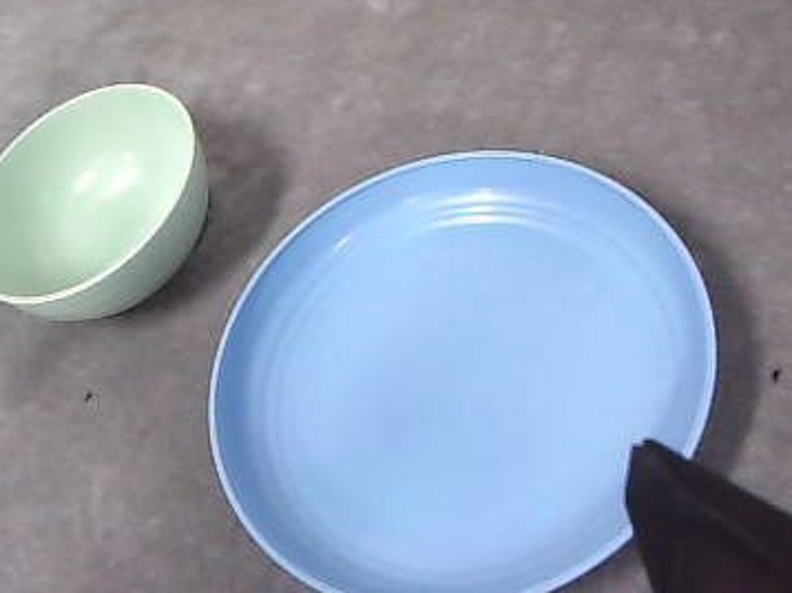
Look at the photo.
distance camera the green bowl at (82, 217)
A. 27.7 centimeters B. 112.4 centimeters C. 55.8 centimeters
C
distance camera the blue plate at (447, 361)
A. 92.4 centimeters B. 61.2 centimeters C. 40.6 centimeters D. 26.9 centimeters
C
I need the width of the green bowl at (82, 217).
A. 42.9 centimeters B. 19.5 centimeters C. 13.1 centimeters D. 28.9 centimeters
C
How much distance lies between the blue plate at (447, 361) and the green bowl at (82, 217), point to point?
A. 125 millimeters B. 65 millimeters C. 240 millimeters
C
